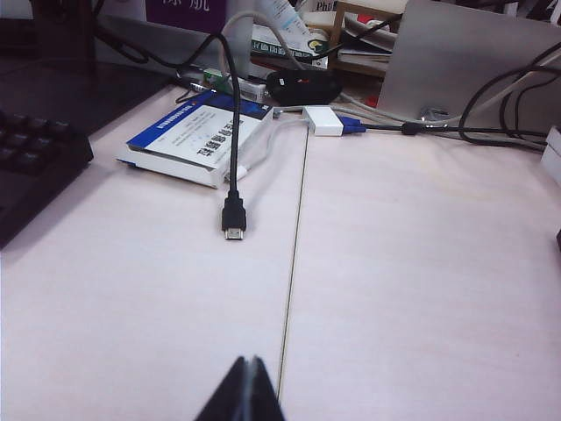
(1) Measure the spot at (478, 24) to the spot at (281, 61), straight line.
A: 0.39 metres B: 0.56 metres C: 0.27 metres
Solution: C
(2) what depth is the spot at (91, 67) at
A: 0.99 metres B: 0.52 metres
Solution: B
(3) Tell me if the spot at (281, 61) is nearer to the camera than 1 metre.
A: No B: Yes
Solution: B
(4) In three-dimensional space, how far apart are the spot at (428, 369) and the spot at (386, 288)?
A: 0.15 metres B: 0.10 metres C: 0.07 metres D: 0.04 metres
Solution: C
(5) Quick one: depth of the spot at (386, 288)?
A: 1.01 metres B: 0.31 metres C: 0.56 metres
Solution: B
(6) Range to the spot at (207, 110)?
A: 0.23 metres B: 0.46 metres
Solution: B
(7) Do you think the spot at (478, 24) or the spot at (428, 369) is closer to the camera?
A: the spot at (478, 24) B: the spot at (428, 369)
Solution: B
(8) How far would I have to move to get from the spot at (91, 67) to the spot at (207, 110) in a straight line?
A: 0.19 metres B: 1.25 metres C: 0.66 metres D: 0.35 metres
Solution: A
